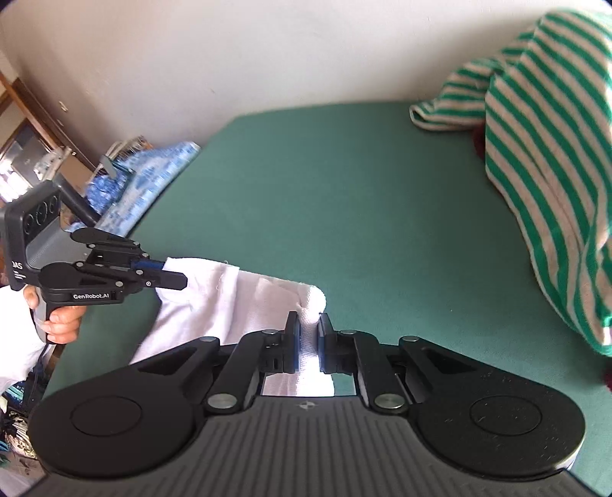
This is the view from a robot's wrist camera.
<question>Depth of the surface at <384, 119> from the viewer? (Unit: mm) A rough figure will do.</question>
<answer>approx. 342 mm</answer>
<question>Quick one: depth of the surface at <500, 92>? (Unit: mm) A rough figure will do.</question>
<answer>approx. 188 mm</answer>
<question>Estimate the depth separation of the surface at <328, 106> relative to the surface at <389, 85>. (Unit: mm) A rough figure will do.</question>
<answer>approx. 82 mm</answer>
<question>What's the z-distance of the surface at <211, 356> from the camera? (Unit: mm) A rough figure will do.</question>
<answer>approx. 78 mm</answer>
